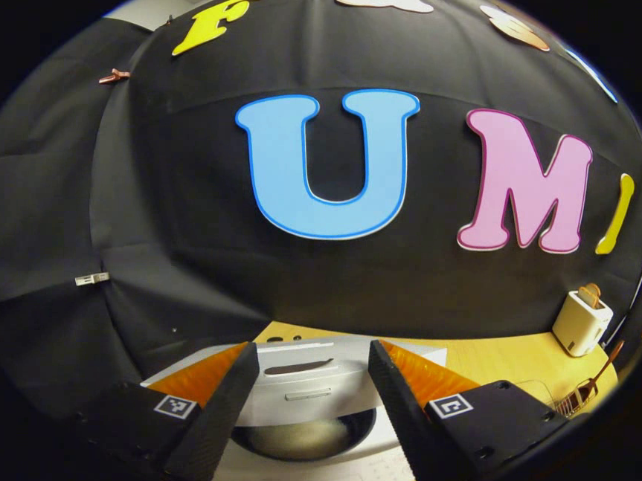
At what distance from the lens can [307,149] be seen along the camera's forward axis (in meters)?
0.41

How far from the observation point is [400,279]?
0.47 metres

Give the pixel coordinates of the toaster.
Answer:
(582, 321)

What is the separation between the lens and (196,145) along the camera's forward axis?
0.45 meters

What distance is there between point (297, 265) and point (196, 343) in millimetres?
497

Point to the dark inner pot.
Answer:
(302, 436)

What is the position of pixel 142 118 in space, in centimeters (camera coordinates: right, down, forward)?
(-49.6, -39.6, 43.8)

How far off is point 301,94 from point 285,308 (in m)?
0.55

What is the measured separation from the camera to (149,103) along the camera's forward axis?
1.375 feet

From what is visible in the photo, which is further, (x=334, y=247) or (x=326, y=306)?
(x=326, y=306)

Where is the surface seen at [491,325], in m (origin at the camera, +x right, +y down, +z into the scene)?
(0.449, 0.247, 0.467)

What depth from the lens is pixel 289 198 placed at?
44.5 centimetres

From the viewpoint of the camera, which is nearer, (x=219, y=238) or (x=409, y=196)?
(x=409, y=196)

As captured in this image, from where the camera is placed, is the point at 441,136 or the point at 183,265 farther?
the point at 183,265

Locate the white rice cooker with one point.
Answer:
(314, 472)

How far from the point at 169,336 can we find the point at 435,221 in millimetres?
806

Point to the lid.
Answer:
[306,382]

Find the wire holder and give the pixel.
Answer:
(574, 400)

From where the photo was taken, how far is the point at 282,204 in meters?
0.45

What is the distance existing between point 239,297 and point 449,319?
0.54m

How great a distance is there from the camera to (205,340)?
643mm

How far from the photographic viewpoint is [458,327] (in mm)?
488
